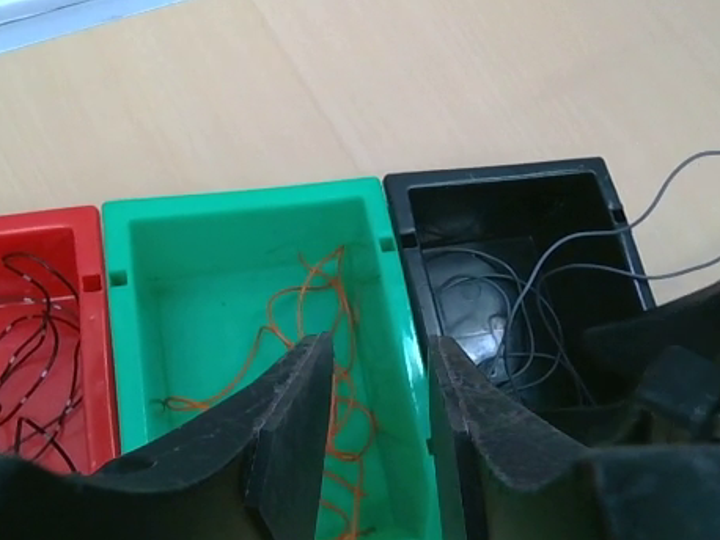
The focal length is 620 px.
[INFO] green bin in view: yep
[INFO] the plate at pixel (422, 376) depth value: not visible
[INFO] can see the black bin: yep
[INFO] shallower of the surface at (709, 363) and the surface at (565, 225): the surface at (709, 363)
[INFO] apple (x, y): apple not visible
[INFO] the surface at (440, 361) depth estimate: 11.9 cm
